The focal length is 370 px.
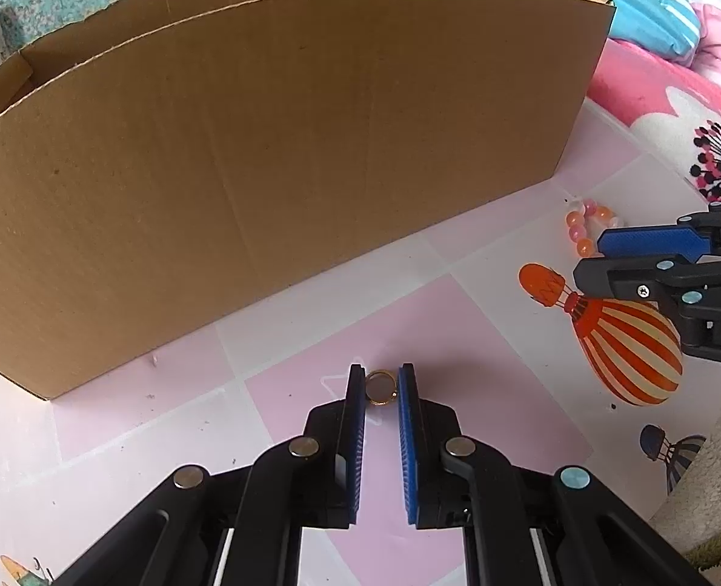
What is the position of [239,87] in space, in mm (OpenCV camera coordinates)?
(-29, -47, 74)

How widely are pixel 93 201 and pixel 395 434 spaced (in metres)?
0.115

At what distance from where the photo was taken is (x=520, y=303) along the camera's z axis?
0.145 meters

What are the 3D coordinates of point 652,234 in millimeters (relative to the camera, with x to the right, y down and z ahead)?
(130, -25, 127)

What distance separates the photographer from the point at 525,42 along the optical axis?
0.321 ft

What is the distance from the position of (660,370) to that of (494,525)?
130 mm

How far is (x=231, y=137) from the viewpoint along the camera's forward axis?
0.084m

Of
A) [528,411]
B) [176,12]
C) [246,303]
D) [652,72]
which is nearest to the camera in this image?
[528,411]

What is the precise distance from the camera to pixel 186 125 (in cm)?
7.5

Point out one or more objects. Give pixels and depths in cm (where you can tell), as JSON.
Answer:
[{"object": "small gold ring", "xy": [381, 386]}, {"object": "open cardboard box", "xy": [271, 166], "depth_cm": 9.8}, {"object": "pink-and-white checked mat", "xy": [186, 415], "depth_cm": 12.2}]

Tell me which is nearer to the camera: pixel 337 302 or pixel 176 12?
pixel 337 302

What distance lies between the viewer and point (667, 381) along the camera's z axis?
12.0 cm

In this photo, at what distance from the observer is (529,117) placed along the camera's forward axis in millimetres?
134

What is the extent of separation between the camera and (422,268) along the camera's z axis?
0.510 ft

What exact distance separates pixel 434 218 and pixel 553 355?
3.12 inches

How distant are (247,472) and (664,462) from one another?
0.503ft

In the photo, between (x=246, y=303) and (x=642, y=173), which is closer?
(x=246, y=303)

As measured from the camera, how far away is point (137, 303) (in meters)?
0.111
